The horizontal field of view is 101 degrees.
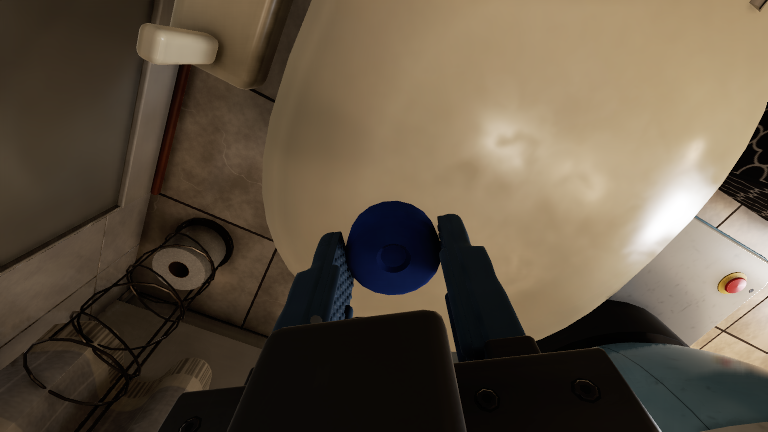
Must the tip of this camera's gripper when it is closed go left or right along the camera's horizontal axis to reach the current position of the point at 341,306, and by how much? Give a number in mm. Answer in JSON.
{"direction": "left", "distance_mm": 22}

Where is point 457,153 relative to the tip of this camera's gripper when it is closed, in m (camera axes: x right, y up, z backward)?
(0.050, 0.062, -0.083)

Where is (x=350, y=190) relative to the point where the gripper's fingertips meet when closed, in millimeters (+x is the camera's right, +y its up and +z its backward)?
(-31, 36, -96)

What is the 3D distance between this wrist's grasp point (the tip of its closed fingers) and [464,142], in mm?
119

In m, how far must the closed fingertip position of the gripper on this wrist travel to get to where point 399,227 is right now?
0.020

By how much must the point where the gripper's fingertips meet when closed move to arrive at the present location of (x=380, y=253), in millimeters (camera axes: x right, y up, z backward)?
(-6, -2, 9)

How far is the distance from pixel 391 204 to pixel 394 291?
43mm

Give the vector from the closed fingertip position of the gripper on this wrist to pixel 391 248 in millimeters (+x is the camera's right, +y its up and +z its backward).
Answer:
(-1, 0, 9)

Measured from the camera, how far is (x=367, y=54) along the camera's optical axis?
0.699ft

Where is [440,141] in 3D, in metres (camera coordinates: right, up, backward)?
(0.042, 0.055, -0.237)

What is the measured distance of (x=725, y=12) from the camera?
0.205 meters

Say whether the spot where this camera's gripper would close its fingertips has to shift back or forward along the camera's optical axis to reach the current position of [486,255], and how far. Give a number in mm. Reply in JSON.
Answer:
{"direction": "back", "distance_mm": 43}

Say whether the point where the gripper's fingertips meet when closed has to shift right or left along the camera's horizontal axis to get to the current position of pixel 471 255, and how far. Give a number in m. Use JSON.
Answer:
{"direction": "right", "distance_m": 0.027}

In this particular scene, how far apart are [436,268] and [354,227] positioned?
0.043 metres

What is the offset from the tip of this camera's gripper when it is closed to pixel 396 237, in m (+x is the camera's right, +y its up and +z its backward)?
(0.001, 0.006, 0.014)

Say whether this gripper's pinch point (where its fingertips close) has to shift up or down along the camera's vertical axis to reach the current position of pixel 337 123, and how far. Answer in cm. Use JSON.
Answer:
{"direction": "up", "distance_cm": 8.2}

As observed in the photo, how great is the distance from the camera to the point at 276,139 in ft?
0.790

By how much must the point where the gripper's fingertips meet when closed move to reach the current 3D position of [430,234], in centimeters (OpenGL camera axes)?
(1.6, 0.7, 1.5)

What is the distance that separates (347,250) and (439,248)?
42 mm

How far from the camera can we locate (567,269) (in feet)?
0.944
